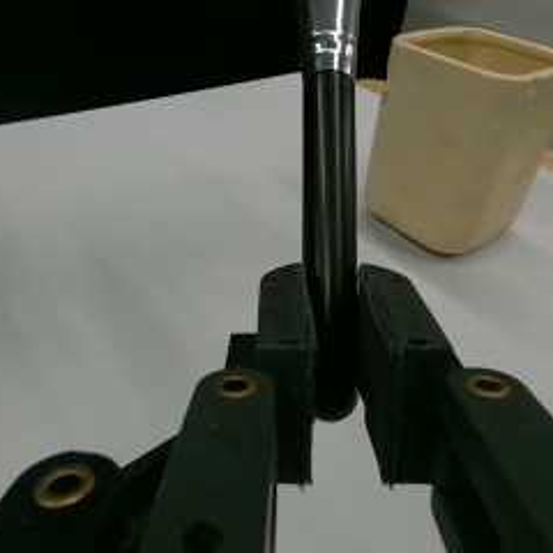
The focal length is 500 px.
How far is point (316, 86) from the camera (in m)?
0.096
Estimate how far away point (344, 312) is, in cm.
9.3
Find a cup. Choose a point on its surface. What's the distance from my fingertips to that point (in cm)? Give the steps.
Where the fingertips would meet: at (326, 314), depth ≈ 11.2 cm
Cup: at (480, 86), depth ≈ 23.8 cm
Ahead = object depth − fingertip depth = 23.8 − 11.2 = 12.6 cm
Right of the fingertips ≈ 8.4 cm
Down from the fingertips ≈ -10.0 cm
Straight-line distance = √(ahead² + right² + down²) = √(12.6² + 8.4² + (-10.0)²) = 18.1 cm
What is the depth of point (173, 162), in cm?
37.3
